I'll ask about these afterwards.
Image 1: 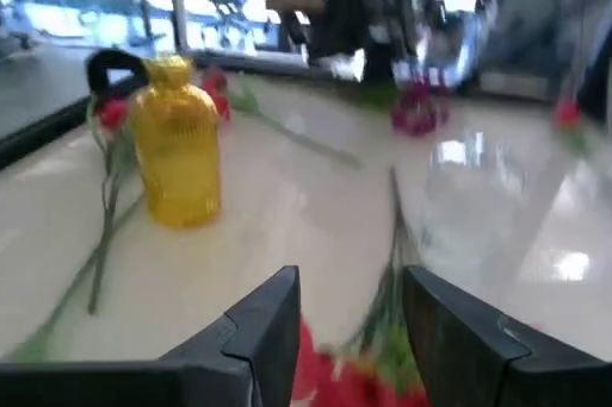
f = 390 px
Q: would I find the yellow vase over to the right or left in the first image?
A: left
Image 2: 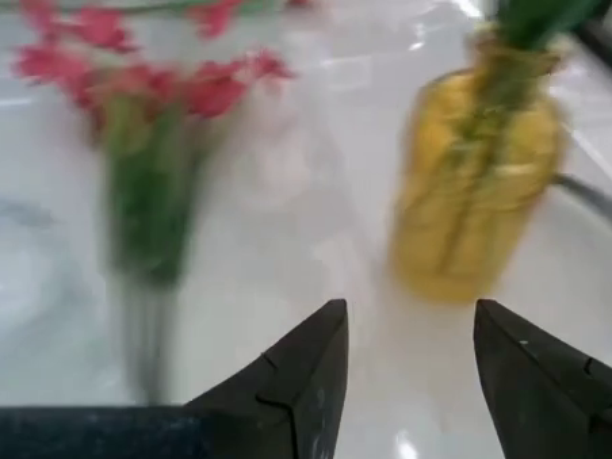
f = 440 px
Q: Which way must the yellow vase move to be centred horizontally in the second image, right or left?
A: left
